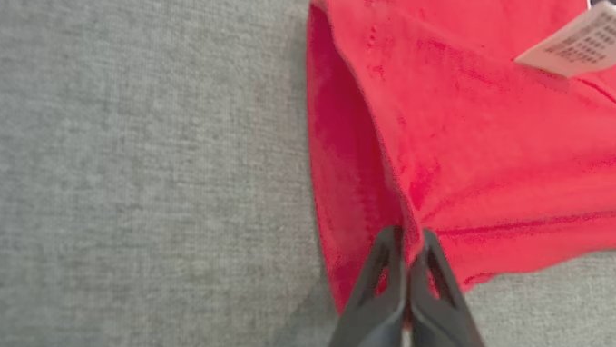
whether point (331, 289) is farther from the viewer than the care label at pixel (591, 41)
No
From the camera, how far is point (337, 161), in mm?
Roughly 116mm
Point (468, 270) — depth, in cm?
Roughly 12cm
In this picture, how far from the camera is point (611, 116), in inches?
Roughly 6in
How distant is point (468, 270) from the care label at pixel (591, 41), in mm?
Roughly 95mm
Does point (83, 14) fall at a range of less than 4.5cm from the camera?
No
